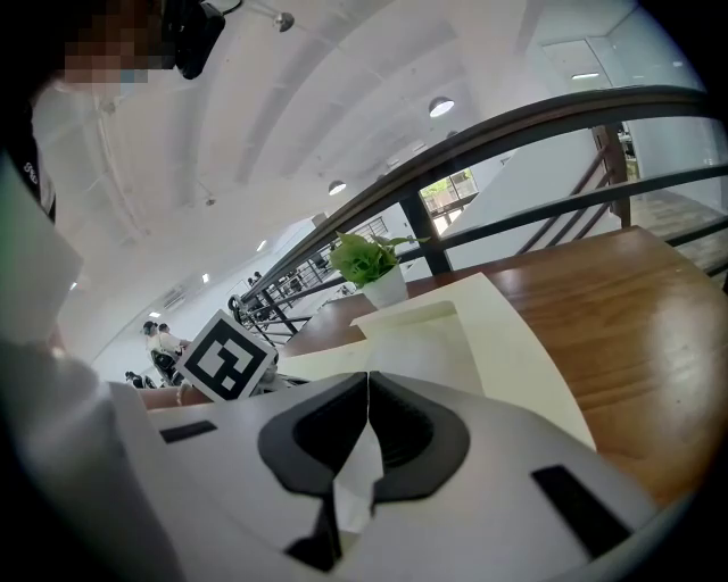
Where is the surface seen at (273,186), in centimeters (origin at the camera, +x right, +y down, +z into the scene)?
(-245.9, -270.8, 383.1)

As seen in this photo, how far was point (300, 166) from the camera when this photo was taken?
12.907 feet

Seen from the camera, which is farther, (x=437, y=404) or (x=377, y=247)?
(x=377, y=247)

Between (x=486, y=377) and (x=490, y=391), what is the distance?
0.041 feet

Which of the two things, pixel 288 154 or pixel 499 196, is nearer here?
pixel 499 196

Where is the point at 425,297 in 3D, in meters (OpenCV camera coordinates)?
(0.096, 0.013, 0.271)

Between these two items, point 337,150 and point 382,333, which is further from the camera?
point 337,150

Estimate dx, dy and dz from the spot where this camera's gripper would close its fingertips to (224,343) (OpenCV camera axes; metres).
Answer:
(-0.116, -0.006, 0.014)

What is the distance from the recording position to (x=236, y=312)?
6.137 ft

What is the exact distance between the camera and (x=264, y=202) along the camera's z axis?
12.373 ft

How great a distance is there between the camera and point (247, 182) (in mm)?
3272

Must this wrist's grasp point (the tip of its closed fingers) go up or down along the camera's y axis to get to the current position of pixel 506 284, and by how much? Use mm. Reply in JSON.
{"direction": "up", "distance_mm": 62}

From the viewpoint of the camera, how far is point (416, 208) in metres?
0.430

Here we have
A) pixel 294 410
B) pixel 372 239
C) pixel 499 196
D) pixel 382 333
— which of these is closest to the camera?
pixel 294 410

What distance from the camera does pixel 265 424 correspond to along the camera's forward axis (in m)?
0.049

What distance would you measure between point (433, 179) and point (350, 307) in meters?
0.438

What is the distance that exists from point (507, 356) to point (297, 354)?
1.633 feet

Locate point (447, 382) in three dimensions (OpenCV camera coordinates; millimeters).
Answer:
(95, 110, 177)

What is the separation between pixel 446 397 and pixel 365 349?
265 mm

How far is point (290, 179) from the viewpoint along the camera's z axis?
4108 millimetres

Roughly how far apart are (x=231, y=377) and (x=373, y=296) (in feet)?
0.945

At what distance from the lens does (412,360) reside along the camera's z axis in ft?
0.765

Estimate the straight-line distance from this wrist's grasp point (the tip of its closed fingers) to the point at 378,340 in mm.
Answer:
222

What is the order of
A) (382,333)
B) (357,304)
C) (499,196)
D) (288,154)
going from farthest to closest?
(288,154), (499,196), (357,304), (382,333)

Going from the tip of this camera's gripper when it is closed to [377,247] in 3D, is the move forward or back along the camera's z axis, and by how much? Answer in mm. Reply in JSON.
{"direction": "forward", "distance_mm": 232}

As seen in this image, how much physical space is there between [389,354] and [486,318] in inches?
6.39

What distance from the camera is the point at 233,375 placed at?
11.3 cm
